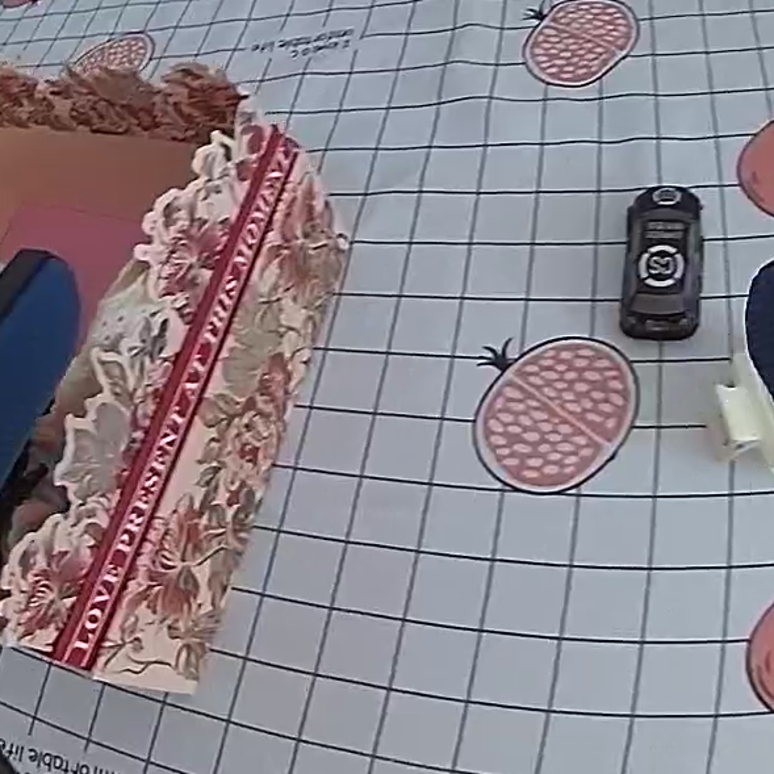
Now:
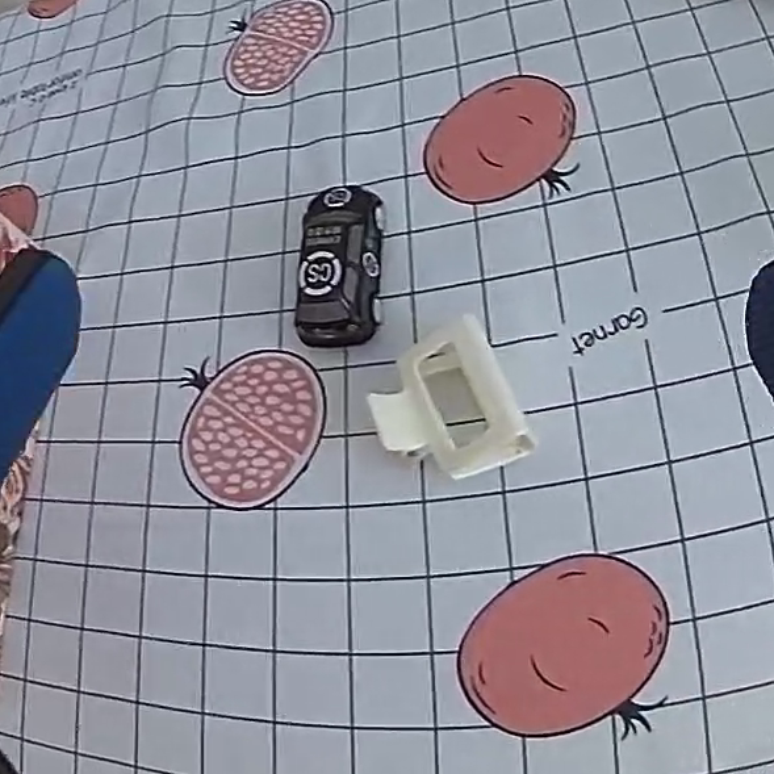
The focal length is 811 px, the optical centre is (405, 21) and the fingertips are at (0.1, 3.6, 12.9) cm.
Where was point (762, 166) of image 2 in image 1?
out of view
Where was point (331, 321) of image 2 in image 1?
[668, 313]
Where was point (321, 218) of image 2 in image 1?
[656, 214]
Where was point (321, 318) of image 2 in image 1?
[659, 310]
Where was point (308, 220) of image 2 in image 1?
[638, 213]
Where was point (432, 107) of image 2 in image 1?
[744, 124]
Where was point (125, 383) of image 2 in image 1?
[411, 355]
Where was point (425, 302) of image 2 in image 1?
[740, 306]
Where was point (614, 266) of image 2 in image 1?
out of view
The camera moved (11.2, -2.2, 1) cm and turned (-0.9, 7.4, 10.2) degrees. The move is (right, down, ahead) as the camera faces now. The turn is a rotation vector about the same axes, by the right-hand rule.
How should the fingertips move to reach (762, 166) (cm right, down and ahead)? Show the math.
In image 1: out of view, so can't triangulate
Estimated depth ≈ 30.9 cm
Right of the camera ≈ 14.8 cm
Down from the camera ≈ 6.0 cm
From the fingertips = (right, down, depth) − fingertips = (14.8, 6.0, 30.9) − (0.1, 3.6, 12.9) = (14.7, 2.4, 18.0) cm
If I closed now, would that point be between the fingertips? no
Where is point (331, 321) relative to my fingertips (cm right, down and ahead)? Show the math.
In image 1: (668, 313)
Lens distortion: too large to triangulate
Estimated depth ≈ 29.8 cm
Right of the camera ≈ -2.8 cm
Down from the camera ≈ 11.6 cm
From the fingertips = (right, down, depth) − fingertips = (-2.8, 11.6, 29.8) − (0.1, 3.6, 12.9) = (-2.9, 8.0, 16.9) cm
If I closed now, would that point be between the fingertips? no
